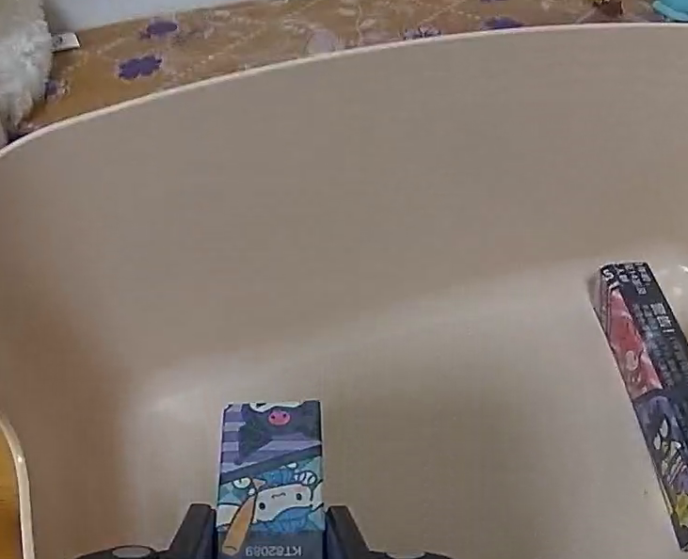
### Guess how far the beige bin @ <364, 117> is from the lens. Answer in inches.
8.4 inches.

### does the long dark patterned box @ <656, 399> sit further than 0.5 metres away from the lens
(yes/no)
No.

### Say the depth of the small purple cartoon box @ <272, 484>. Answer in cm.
14.6 centimetres.

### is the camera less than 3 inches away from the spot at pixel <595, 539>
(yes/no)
No.

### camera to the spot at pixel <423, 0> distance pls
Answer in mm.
490 millimetres.

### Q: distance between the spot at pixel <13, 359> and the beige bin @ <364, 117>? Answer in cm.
12.6 centimetres.

